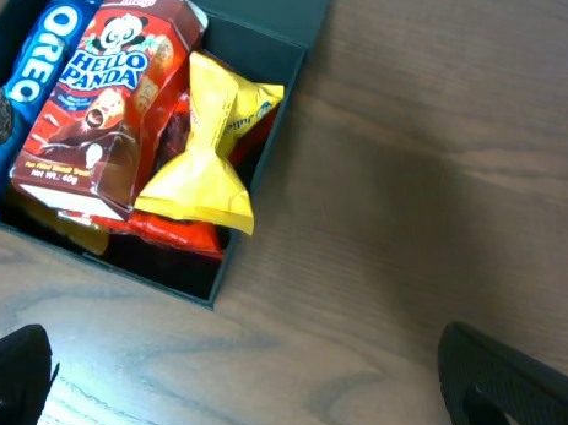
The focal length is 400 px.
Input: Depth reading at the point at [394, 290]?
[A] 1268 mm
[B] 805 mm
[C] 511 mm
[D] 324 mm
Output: [D]
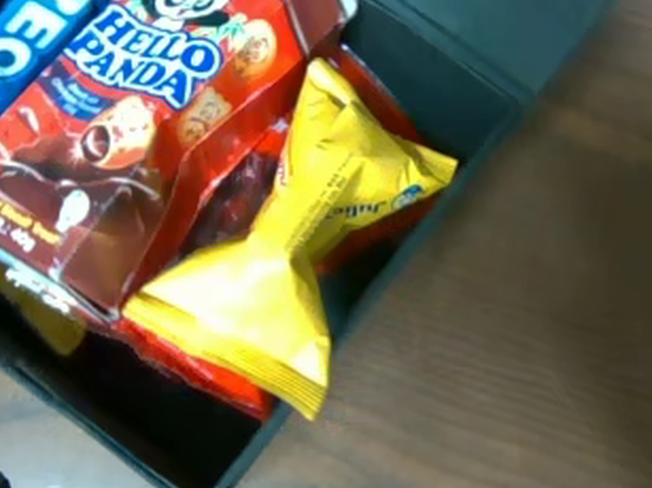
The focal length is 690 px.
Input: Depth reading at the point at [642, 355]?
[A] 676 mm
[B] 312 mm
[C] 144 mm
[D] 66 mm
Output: [B]
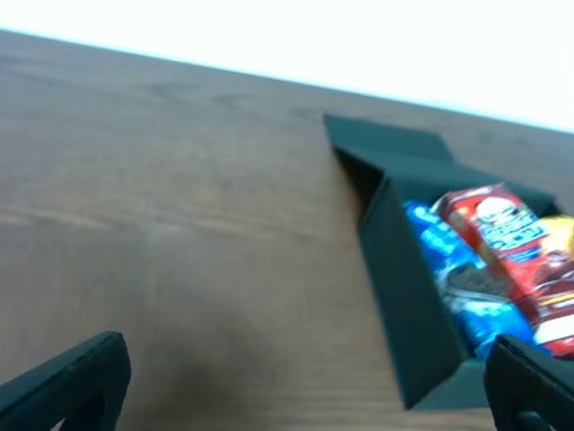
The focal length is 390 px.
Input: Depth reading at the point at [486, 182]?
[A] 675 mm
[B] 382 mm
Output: [B]
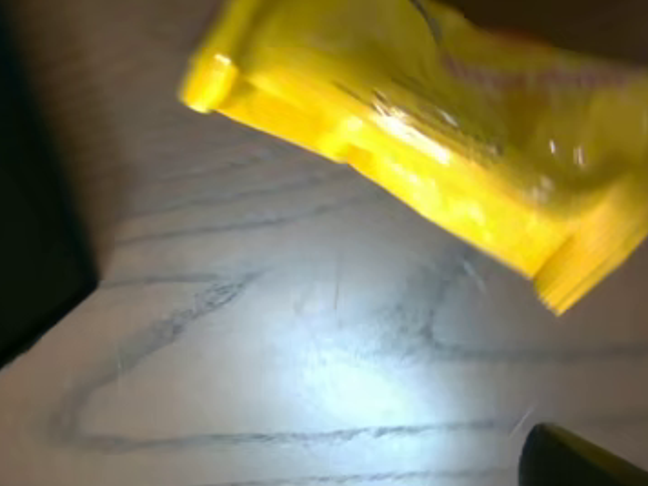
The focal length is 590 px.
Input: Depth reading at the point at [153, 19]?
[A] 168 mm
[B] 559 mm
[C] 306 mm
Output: [A]
